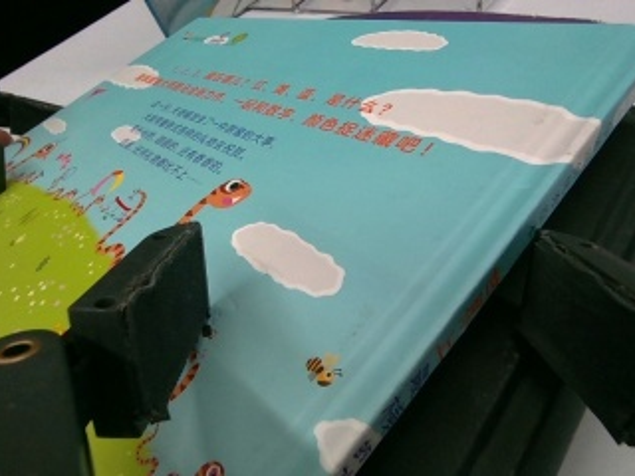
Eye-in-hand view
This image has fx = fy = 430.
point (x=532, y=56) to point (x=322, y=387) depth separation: 4.7 cm.
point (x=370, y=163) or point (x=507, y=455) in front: Point (x=507, y=455).
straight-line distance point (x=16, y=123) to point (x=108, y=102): 6.3 cm.
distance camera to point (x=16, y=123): 24.8 cm.
